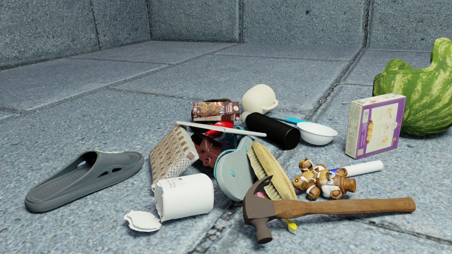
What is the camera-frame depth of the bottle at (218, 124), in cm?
98.2
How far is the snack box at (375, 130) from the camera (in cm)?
81.5
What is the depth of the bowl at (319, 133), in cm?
89.2
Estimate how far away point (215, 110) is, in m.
0.974
